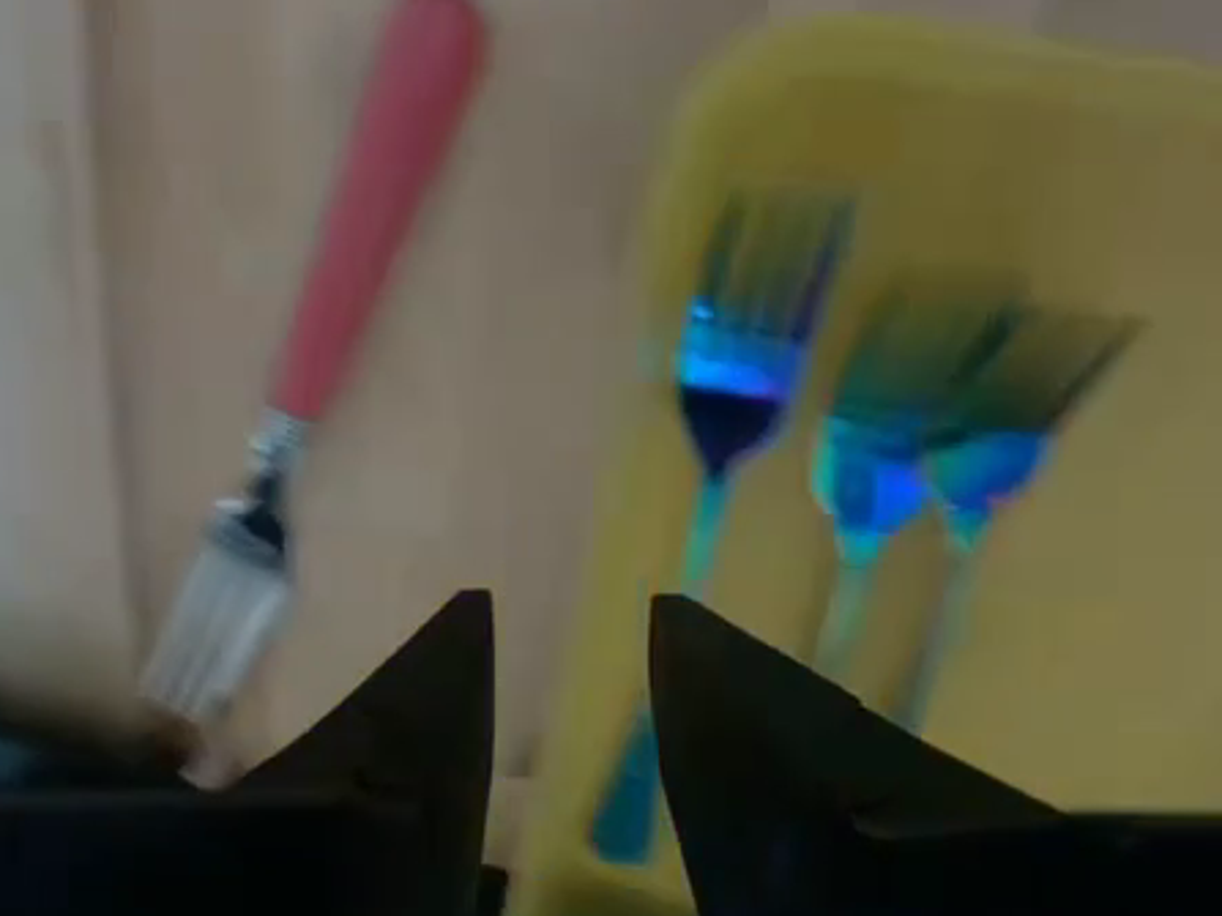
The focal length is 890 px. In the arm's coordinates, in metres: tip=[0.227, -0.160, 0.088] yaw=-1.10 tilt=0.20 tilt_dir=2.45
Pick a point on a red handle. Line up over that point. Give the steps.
Red handle: at (430, 53)
Spot straight below the gripper: (641, 387)
Error right in the picture ≈ -0.044 m
Error up in the picture ≈ 0.070 m
Picture right, in the arm's axes = (cos(yaw), sin(yaw)) = (cos(-1.10), sin(-1.10)) = (0.454, -0.891)
Picture up, in the arm's axes = (-sin(yaw), cos(yaw)) = (0.891, 0.454)
Move = error right × picture right + error up × picture up = -0.044 × (0.454, -0.891) + 0.070 × (0.891, 0.454) = (0.042, 0.071) m
Target = tip + move = (0.227, -0.160) + (0.042, 0.071) = (0.269, -0.089) m
Distance to move = √(0.042² + 0.071²) = 0.082 m
Lined up before moving (within 0.02 m)? 0.082 ≥ 0.02, so no
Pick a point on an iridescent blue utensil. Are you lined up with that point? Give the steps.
Iridescent blue utensil: at (775, 247)
Spot straight below the gripper: (641, 387)
Error right in the picture ≈ 0.026 m
Error up in the picture ≈ 0.033 m
Picture right, in the arm's axes = (cos(yaw), sin(yaw)) = (cos(-1.10), sin(-1.10)) = (0.454, -0.891)
Picture up, in the arm's axes = (-sin(yaw), cos(yaw)) = (0.891, 0.454)
Move = error right × picture right + error up × picture up = 0.026 × (0.454, -0.891) + 0.033 × (0.891, 0.454) = (0.041, -0.008) m
Target = tip + move = (0.227, -0.160) + (0.041, -0.008) = (0.268, -0.168) m
Distance to move = √(0.041² + (-0.008)²) = 0.042 m
Lined up (within 0.02 m)? 0.042 ≥ 0.02, so no
